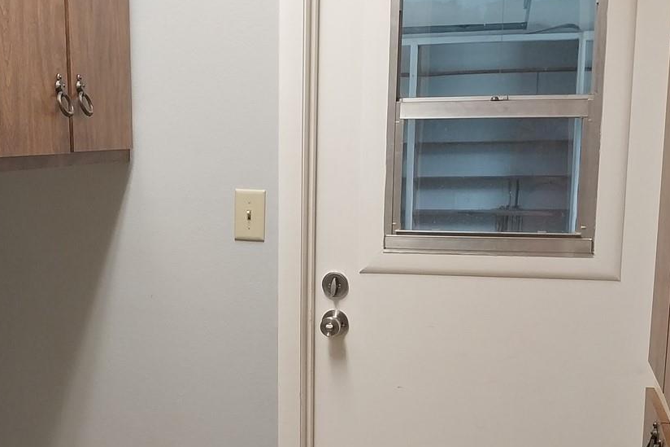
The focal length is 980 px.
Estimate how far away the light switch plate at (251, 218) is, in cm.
227.8
